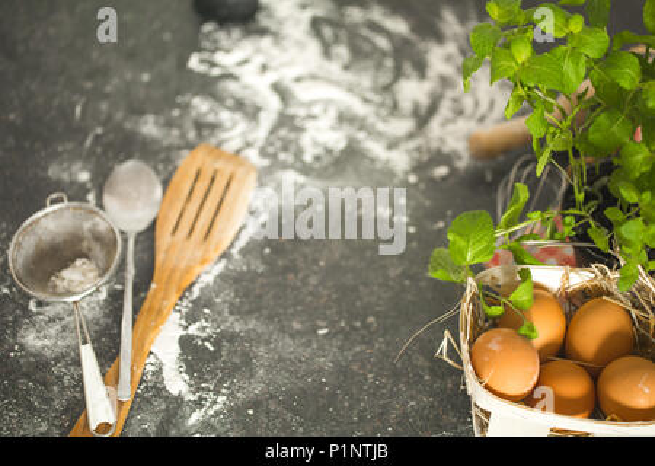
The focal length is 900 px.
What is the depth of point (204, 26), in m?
0.89
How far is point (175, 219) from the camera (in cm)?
78.2
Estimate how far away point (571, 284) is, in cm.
66.5
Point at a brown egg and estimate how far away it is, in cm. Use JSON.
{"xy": [598, 334], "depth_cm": 64.0}
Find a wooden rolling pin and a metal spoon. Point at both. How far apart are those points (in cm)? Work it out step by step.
Wooden rolling pin: at (518, 128), depth ≈ 82.0 cm
Metal spoon: at (131, 217), depth ≈ 77.0 cm
Gap across the image ≈ 35.3 cm
Depth gap = 82.0 − 77.0 = 5.0 cm
Straight-line distance = √(gap across the image² + depth gap²) = √(35.3² + 5.0²) = 35.7 cm
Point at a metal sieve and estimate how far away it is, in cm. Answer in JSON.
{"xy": [58, 254], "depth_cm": 75.2}
